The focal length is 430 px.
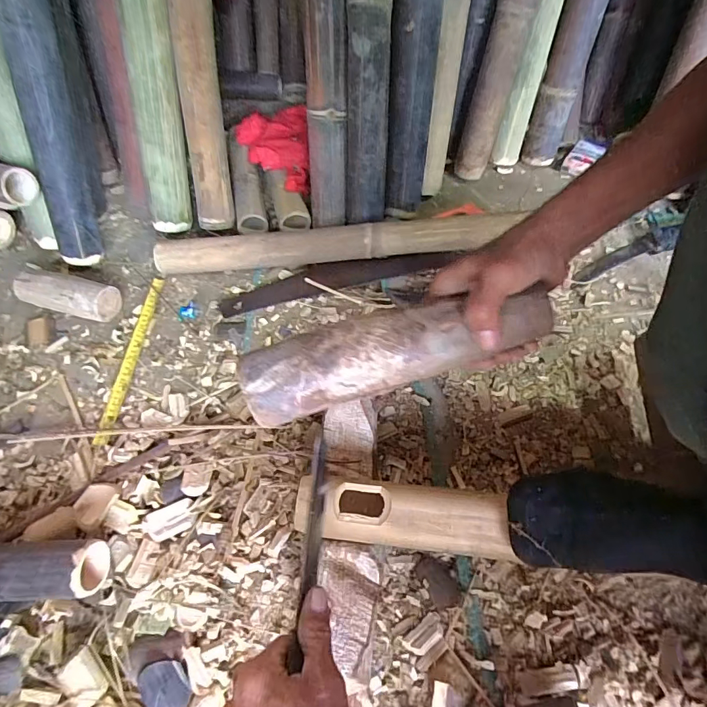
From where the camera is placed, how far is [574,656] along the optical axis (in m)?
0.447

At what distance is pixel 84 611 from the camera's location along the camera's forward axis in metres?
0.481

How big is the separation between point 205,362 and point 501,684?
1.774ft

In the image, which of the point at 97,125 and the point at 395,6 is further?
the point at 97,125

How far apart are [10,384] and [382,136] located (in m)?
0.672

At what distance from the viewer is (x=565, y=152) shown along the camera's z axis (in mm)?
898

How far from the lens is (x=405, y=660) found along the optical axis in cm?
45.5

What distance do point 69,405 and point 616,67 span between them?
1.247 m

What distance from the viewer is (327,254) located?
0.715 m

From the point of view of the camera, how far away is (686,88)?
33.4 cm

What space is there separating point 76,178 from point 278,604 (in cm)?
68.1

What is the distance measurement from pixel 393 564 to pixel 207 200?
631 millimetres

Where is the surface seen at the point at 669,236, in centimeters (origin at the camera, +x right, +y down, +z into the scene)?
(52.5, -19.5, 71.7)

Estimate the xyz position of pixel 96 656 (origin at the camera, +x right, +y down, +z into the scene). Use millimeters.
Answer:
(-270, 318, 454)

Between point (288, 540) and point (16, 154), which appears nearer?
point (288, 540)

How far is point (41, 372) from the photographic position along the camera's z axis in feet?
2.120

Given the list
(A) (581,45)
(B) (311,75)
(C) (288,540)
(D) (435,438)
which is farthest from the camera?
(A) (581,45)

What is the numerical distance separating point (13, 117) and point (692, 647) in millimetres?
1099

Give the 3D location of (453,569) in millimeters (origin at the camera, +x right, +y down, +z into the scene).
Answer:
(114, 245, 490)

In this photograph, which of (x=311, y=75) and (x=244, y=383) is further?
(x=311, y=75)

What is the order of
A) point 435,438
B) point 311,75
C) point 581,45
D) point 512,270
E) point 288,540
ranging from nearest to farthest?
point 512,270 < point 288,540 < point 435,438 < point 311,75 < point 581,45

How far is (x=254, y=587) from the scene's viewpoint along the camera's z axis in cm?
48.8

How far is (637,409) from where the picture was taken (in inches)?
23.32
